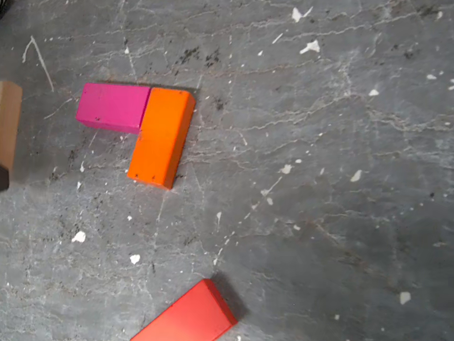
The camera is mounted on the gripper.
### Please estimate the real-world length of the orange block located at column 171, row 104, taking its longest visible dimension. Tell me briefly.
Maybe 6.0 cm.

### How far does the camera sit from the orange block located at column 171, row 104? Tell me briefly.
It's roughly 21.1 cm from the lens.

### How broad is the magenta brick located at column 111, row 108? Tell me briefly.
3.1 cm

